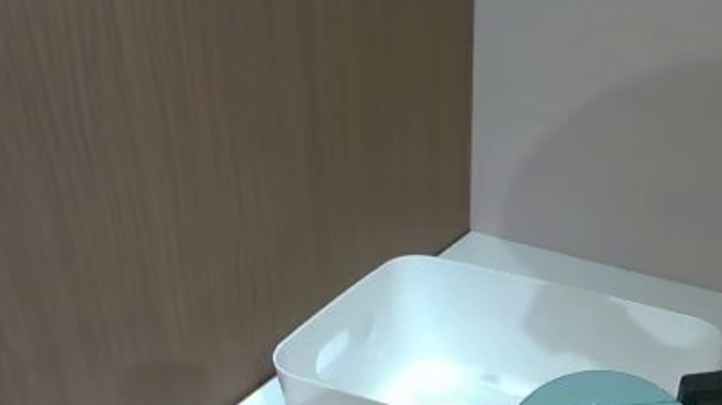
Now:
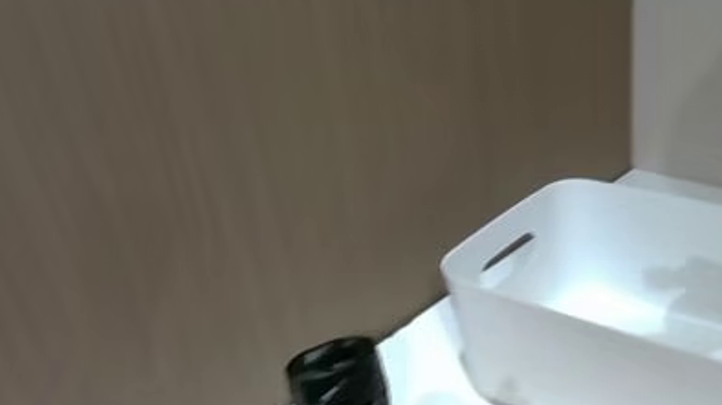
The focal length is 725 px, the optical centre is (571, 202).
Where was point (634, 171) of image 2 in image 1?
[473, 233]
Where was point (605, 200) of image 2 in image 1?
[444, 277]
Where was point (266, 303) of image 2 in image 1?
out of view
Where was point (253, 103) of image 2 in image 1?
[51, 185]
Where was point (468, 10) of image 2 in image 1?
[303, 77]
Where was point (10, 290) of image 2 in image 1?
out of view
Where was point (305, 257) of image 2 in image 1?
[109, 351]
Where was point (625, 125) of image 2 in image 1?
[464, 187]
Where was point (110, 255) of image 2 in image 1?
out of view
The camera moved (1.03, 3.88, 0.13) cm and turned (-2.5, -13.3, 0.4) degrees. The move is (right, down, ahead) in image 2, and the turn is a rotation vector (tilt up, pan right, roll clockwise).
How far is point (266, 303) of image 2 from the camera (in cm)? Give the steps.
Same point in image 1: out of view, so can't triangulate
Depth by eye ≈ 54.3 cm
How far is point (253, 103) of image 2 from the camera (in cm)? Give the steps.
Same point in image 1: (51, 185)
Lens distortion: too large to triangulate
Depth by eye ≈ 49.7 cm
